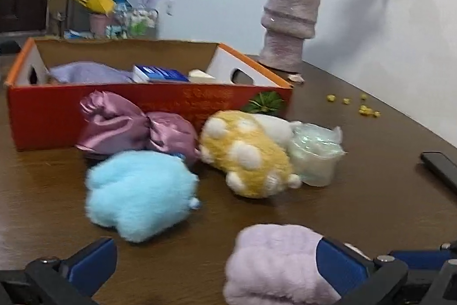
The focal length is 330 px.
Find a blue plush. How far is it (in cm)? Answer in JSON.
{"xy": [141, 193], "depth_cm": 22.7}
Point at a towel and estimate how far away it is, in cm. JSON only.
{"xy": [275, 270], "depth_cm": 17.1}
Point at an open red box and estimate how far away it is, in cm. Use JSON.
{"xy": [44, 119], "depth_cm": 28.6}
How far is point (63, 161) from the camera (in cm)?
29.2
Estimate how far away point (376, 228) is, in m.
0.29
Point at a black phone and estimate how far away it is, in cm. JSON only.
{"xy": [456, 182], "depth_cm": 39.2}
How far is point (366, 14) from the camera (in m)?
0.75
